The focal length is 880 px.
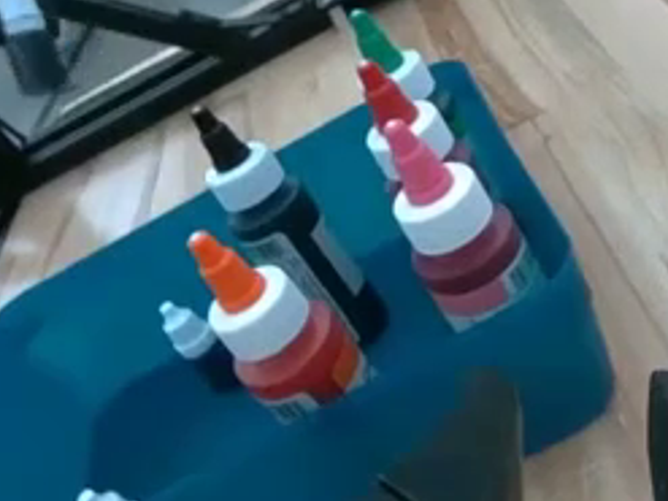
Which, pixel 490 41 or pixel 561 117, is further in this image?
pixel 490 41

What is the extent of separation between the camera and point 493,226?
0.829 feet

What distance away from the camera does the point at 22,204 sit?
77.1 centimetres

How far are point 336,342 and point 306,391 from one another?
0.057 feet

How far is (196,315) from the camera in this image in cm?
41.4

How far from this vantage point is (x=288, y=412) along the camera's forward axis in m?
0.284

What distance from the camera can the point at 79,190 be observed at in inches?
28.68

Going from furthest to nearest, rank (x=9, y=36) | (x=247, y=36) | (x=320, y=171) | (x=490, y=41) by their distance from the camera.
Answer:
(x=247, y=36), (x=490, y=41), (x=320, y=171), (x=9, y=36)

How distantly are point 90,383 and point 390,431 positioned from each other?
229mm

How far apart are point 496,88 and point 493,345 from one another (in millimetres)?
282

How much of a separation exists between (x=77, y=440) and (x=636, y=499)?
268 mm

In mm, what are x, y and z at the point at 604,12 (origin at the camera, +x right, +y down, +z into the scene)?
(160, -141, 502)

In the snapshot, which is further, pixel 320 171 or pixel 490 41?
pixel 490 41

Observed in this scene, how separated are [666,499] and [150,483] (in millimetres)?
337

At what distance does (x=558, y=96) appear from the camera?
0.459m

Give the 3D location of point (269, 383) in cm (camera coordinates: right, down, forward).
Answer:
(-1.8, 4.0, 27.2)

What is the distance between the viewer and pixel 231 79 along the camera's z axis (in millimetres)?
741

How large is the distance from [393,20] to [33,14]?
1.109 ft

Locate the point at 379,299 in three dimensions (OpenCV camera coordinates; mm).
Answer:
(22, 21, 390)

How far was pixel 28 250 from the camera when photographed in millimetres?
690

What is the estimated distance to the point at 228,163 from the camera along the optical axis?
1.115 ft

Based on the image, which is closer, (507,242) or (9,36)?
(507,242)

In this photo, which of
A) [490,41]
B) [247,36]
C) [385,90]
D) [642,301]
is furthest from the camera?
[247,36]
